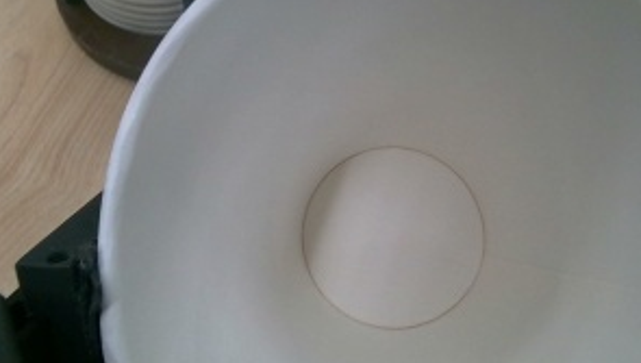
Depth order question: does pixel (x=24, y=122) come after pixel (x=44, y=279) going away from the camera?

yes

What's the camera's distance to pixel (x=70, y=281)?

6 centimeters

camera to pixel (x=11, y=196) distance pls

20 centimeters

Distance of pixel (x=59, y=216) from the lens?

20 centimeters

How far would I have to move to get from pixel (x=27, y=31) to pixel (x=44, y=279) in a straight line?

21 centimeters

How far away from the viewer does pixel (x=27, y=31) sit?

23 centimeters

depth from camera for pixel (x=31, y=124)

21 centimeters

